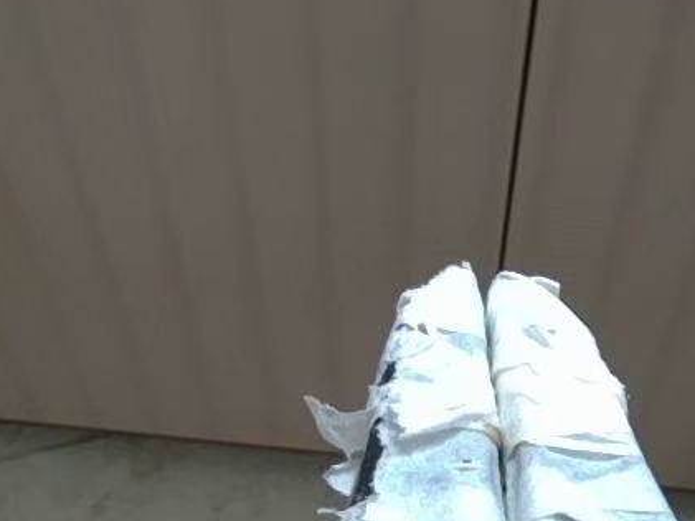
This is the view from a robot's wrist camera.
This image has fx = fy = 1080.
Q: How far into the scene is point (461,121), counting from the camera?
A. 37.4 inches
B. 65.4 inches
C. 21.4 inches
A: C.
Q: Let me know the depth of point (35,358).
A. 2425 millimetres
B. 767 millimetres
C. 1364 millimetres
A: B.
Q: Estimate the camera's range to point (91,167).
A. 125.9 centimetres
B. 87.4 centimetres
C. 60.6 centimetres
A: C.
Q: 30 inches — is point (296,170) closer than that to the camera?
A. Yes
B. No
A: A.
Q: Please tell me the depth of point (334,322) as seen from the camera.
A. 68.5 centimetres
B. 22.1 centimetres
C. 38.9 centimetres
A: A.
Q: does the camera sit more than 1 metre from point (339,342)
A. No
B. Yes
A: A.
